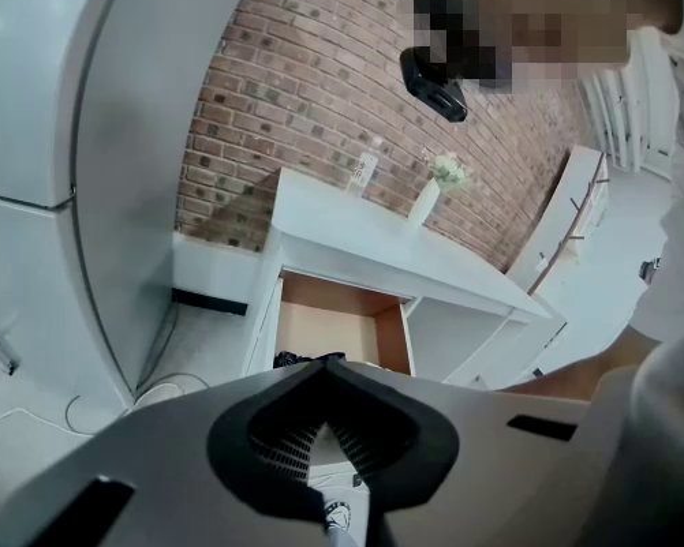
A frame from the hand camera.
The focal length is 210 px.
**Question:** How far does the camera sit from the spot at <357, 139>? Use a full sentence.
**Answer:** Measured from the camera, the spot at <357, 139> is 693mm away.

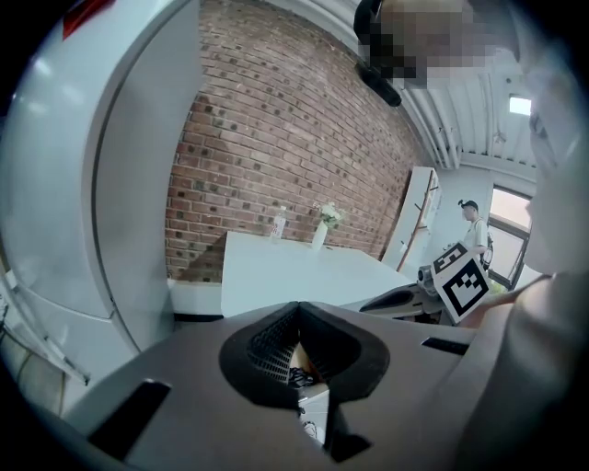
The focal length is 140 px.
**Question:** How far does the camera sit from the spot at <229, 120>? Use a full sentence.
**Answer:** Measured from the camera, the spot at <229, 120> is 558mm away.

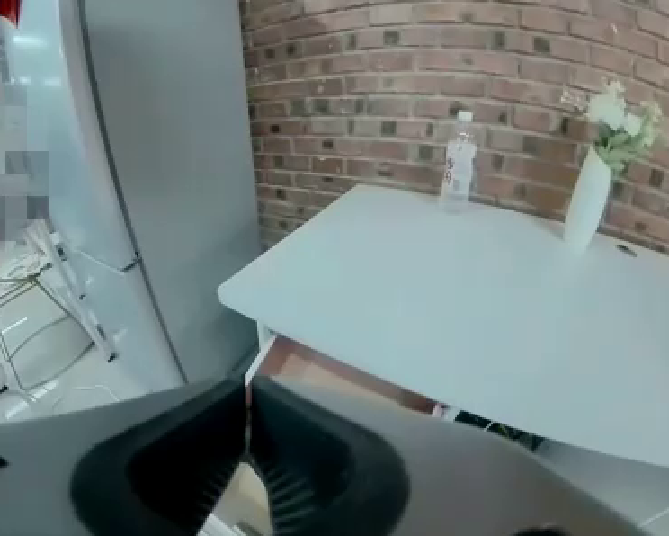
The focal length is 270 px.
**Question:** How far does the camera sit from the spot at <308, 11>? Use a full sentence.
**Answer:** Measured from the camera, the spot at <308, 11> is 567mm away.

